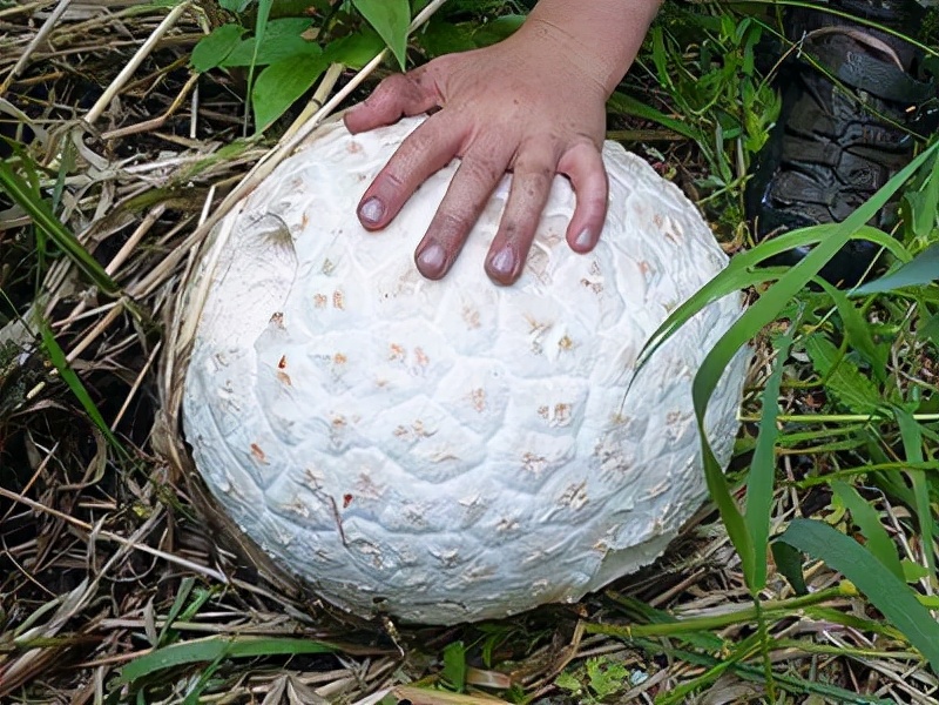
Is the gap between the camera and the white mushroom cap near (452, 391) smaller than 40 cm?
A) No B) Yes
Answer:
A
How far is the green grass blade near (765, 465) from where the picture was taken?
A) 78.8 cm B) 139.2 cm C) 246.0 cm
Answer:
A
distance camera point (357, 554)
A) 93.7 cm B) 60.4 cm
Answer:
A
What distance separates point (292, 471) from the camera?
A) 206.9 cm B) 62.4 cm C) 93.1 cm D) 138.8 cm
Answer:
C
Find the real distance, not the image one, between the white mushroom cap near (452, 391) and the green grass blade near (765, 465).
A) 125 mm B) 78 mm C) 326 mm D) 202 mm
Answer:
D
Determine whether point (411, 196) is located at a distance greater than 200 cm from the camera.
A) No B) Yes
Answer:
A
